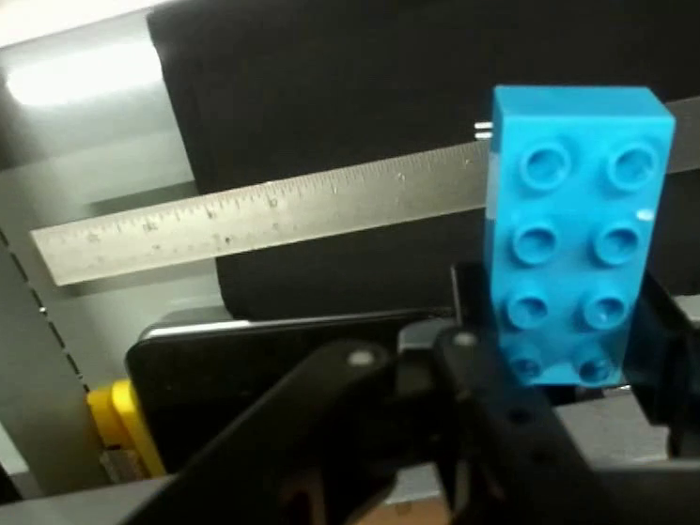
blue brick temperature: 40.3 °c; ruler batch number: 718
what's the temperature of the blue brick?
40.3 °c
The point seen at x=410, y=62 — depth? No need to be exact.
25 centimeters from the camera.
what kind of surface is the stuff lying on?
it looks like a pale grey surface with a black sheet or mat covering part of it.
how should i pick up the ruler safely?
hold it flat and watch the edges and corners
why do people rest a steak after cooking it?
resting lets the juices settle back into the meat so fewer run out when you cut it.
Which has the larger distance to the camera, point x=454, y=23 or point x=565, y=446?
Point x=454, y=23, by depth.
Depth estimate for the metal ruler seen at x=353, y=193, please. No need to be exact.
27 centimeters or so.
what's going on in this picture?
a black gripper is holding up a blue toy brick, with a metal ruler, a shiny black phone-like object and something yellow behind it.
